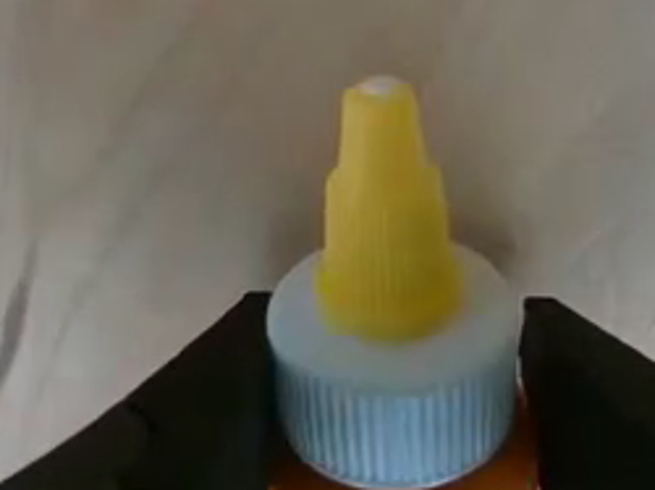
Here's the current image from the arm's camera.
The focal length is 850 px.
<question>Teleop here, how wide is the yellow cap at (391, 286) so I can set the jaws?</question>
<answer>1.2cm.</answer>
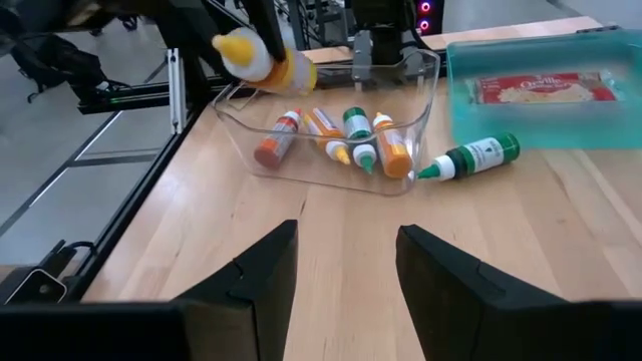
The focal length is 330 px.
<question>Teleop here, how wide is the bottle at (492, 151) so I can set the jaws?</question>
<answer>3.3cm.</answer>
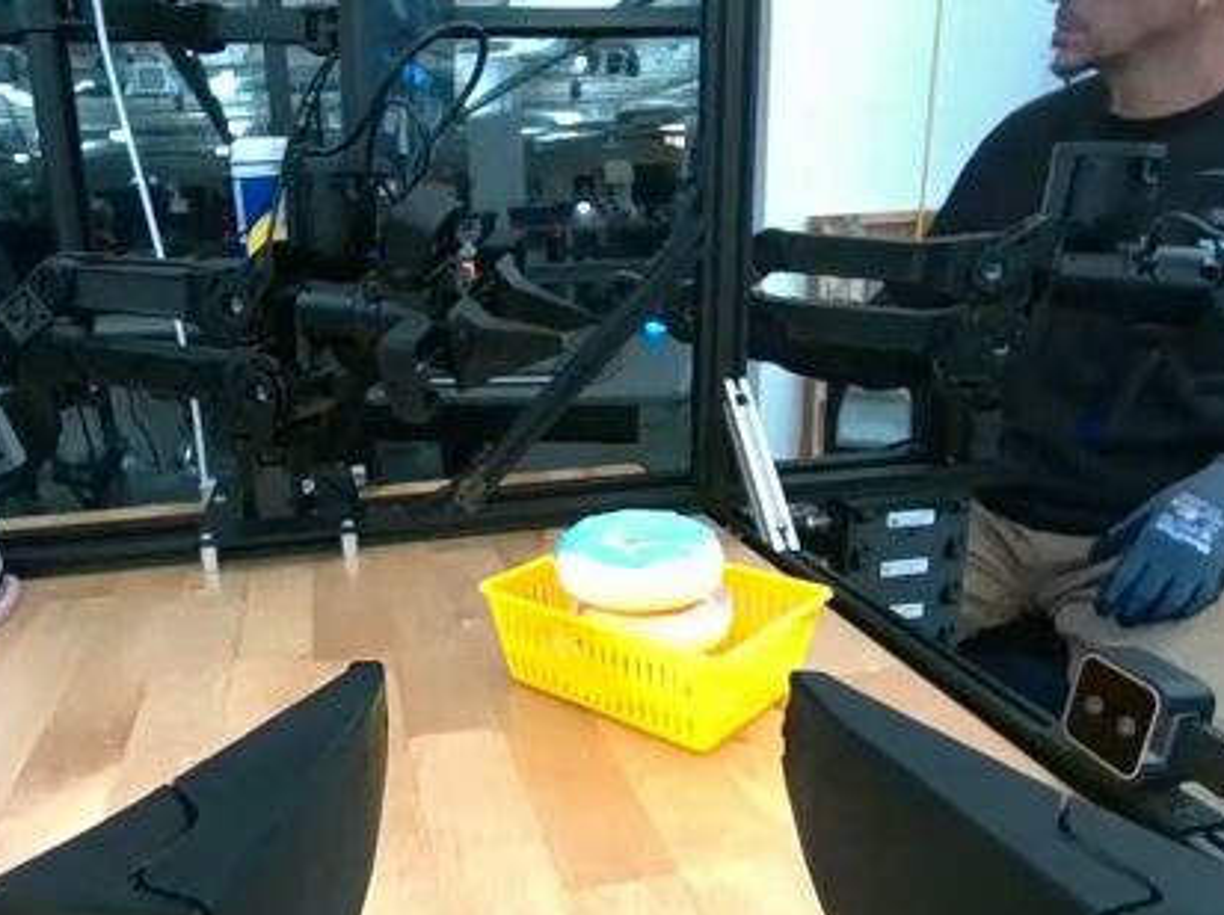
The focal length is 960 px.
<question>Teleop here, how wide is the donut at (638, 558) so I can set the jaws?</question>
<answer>8.2cm.</answer>
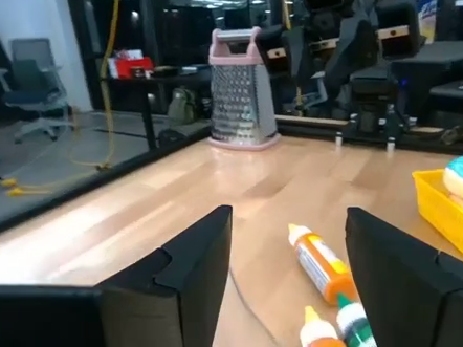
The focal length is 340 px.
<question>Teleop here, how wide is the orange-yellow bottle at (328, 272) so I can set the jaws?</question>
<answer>3.1cm.</answer>
